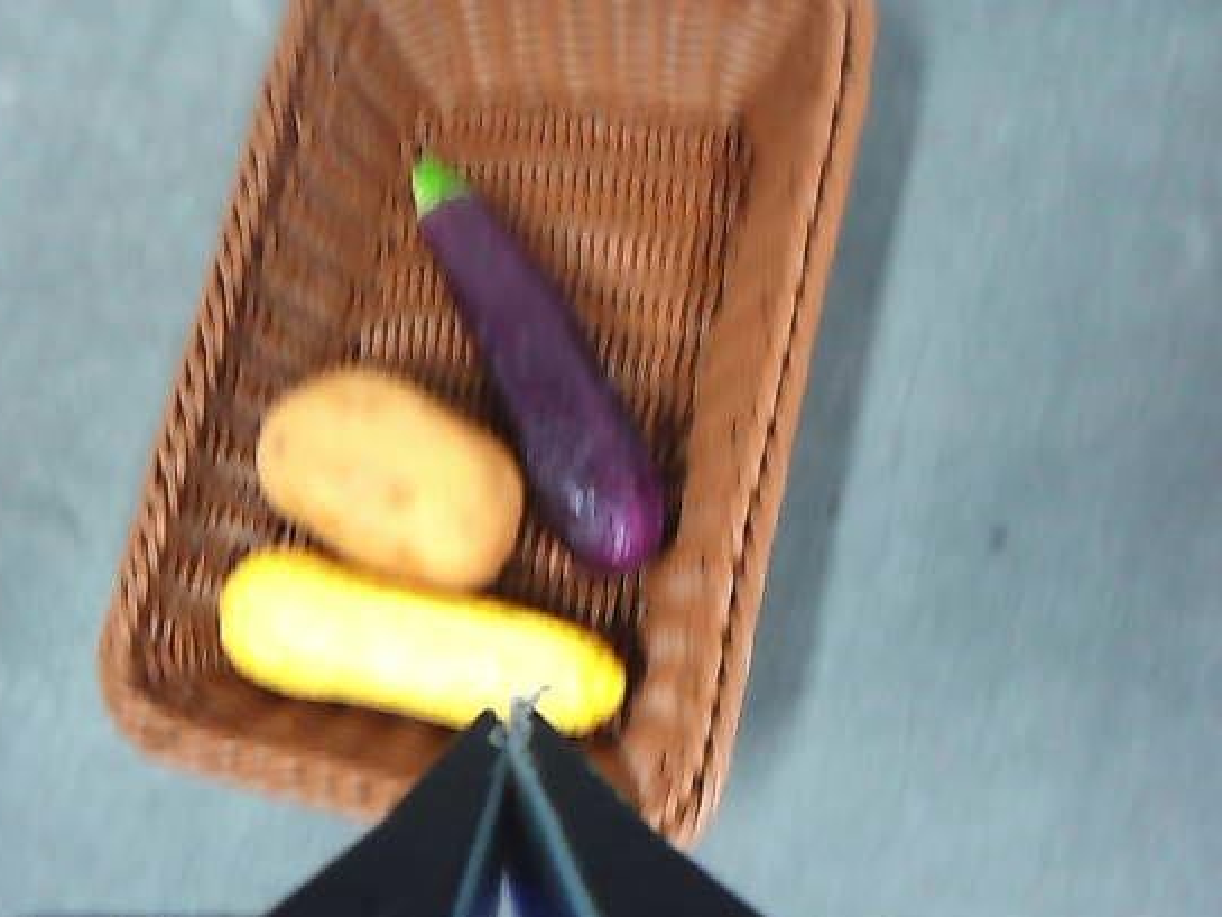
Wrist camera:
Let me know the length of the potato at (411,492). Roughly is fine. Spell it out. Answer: Three inches
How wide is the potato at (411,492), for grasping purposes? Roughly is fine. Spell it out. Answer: Two inches
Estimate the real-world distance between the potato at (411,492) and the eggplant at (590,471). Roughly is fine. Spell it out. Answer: Two inches
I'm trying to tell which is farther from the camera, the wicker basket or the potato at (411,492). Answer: The wicker basket
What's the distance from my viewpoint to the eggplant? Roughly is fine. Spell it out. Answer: Twelve inches
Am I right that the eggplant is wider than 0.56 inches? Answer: Yes
